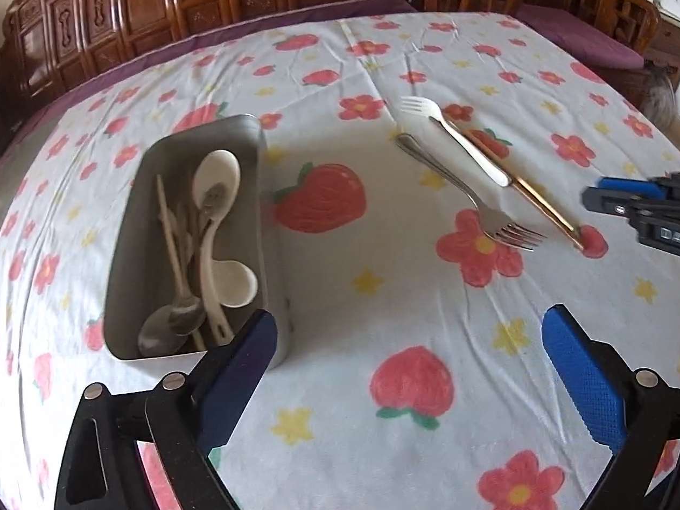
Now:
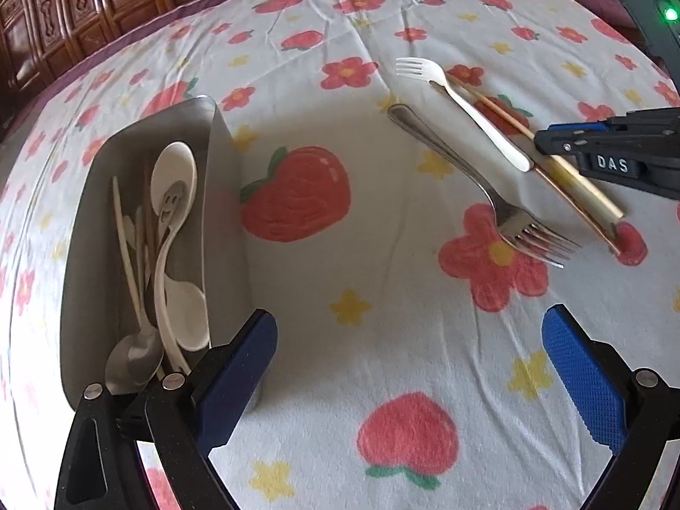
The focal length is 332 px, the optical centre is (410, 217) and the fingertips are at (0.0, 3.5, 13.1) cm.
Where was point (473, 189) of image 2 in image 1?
[463, 198]
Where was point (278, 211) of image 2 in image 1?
[307, 210]
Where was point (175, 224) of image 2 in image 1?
[217, 216]
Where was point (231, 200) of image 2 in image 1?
[268, 200]
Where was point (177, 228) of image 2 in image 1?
[220, 219]
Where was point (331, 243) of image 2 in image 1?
[352, 235]
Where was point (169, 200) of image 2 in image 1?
[211, 197]
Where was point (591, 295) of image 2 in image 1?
[561, 279]
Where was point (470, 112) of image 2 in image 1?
[461, 142]
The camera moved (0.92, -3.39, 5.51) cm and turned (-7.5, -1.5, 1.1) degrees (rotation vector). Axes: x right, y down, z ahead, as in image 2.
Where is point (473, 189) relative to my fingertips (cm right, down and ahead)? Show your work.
In image 1: (463, 198)
Lens distortion: small
Corrected for the turn = (463, 198) rotated by (7.5, 1.5, -1.1) degrees = (472, 152)
Shift in y = 152 - 189 = -37 px
Pixels from centre = 152 - 217 = -65 px
Depth = (focal length * move down - pixels from centre * move ahead) / shift = (332 * (-3.39) - (-65) * 5.51) / (-37) = (-1125.48 - (-358.15)) / (-37) = -767.33 / (-37) = 20.7 cm
Right of the camera = (x - centre x) * depth / focal length = (473 - 410) * 20.7 / 332 = 3.9 cm
Down from the camera = (y - centre y) * depth / focal length = (189 - 217) * 20.7 / 332 = -1.7 cm
Offset = (right, down, depth) - fingertips = (3.9, -1.7, 20.7) - (0.0, 3.5, 13.1) = (3.9, -5.2, 7.6) cm
Is that point where the fingertips would close? no
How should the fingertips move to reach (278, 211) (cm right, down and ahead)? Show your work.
In image 1: (307, 210)
Lens distortion: small
Corrected for the turn = (307, 210) rotated by (7.5, 1.5, -1.1) degrees = (315, 168)
Shift in y = 168 - 211 = -43 px
Pixels from centre = 168 - 217 = -49 px
Depth = (focal length * move down - pixels from centre * move ahead) / shift = (332 * (-3.39) - (-49) * 5.51) / (-43) = (-1125.48 - (-269.99)) / (-43) = -855.49 / (-43) = 19.9 cm
Right of the camera ≈ -8.4 cm
Down from the camera ≈ -0.4 cm
Offset = (right, down, depth) - fingertips = (-8.4, -0.4, 19.9) - (0.0, 3.5, 13.1) = (-8.4, -3.9, 6.8) cm
Is that point where the fingertips would close? no
